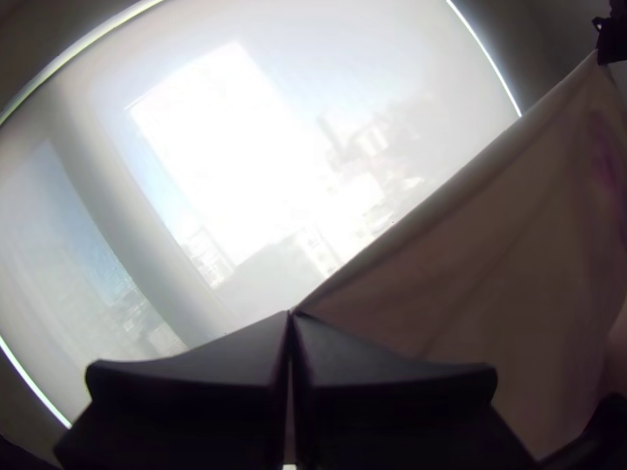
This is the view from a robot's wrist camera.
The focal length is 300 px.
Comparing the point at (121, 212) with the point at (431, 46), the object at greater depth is the point at (431, 46).
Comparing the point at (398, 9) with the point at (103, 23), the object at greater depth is the point at (398, 9).
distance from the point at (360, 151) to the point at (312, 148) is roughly 13.4 cm
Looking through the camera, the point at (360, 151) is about 78.7 cm away.
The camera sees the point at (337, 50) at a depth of 74.6 cm.
